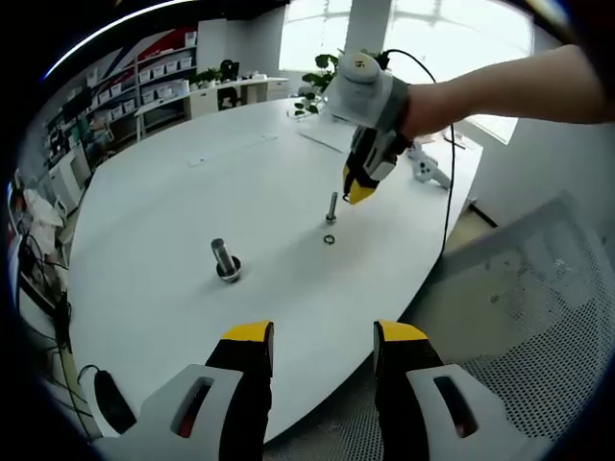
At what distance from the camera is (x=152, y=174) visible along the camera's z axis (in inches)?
16.67

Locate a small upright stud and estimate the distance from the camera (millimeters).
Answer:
(332, 206), 331 millimeters

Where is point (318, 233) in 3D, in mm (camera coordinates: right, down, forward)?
(-3, 0, 336)

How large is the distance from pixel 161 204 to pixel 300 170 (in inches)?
13.25

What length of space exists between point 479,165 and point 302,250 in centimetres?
243.9

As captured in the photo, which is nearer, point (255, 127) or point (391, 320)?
point (391, 320)

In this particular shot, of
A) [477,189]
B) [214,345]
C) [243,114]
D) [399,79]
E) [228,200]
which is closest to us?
[399,79]

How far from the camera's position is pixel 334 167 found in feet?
1.627

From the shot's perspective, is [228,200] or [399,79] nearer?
[399,79]

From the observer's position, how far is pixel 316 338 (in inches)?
8.74

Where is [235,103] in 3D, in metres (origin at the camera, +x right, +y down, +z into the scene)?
(-1.602, -2.466, 3.034)

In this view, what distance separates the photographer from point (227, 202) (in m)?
0.367

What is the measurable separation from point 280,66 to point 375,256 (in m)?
4.257

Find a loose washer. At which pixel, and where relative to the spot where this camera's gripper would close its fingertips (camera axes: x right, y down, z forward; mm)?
(329,239), offset (16, -41, 206)

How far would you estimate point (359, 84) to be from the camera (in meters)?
0.143

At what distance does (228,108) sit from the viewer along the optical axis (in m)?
3.007

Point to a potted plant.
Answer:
(332,72)

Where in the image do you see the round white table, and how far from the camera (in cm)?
[192,192], 38.0 cm

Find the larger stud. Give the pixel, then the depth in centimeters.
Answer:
[225,260], 23.2 centimeters

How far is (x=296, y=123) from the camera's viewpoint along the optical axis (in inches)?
28.54

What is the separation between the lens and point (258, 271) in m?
0.276

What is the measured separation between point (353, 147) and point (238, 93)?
3.977 m
